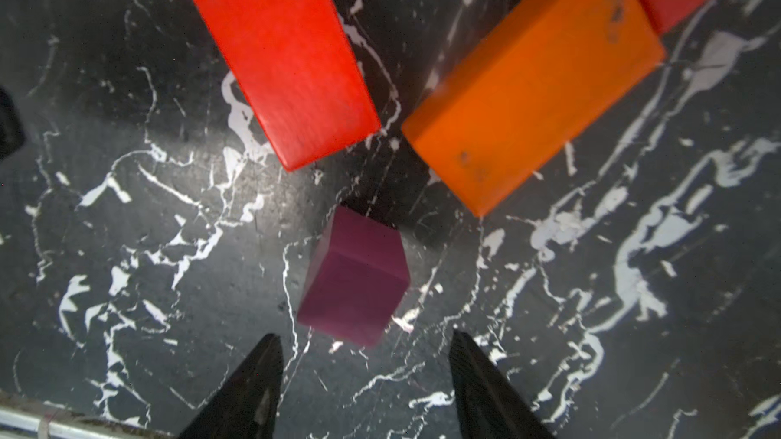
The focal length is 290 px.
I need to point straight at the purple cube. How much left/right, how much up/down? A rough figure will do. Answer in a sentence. Lining the jaws up with the purple cube requires a translation of 1 cm to the left and 2 cm up.
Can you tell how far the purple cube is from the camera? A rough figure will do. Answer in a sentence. From where the picture was taken, the purple cube is about 9 cm away.
